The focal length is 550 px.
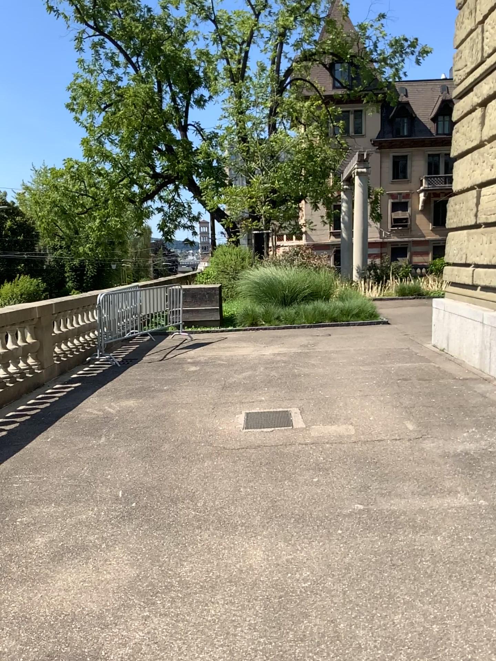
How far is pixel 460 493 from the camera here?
333 cm

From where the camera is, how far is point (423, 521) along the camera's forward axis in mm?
3039

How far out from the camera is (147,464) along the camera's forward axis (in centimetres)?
423

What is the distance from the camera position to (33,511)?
11.2ft

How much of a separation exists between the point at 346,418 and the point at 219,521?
2060mm

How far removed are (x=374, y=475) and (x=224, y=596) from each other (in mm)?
1579

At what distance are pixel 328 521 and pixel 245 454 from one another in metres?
1.28

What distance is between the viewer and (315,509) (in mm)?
3283

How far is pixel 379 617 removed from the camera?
226 cm

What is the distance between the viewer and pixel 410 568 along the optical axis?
2.61 m

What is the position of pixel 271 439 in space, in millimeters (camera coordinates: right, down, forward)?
(206, 981, 4641)

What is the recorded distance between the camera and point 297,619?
2273 mm

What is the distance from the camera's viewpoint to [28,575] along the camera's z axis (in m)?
2.74

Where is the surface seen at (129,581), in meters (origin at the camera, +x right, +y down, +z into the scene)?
(-0.57, 1.25, 2.65)

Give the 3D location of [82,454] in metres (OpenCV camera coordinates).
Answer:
(-1.34, 1.07, 4.47)
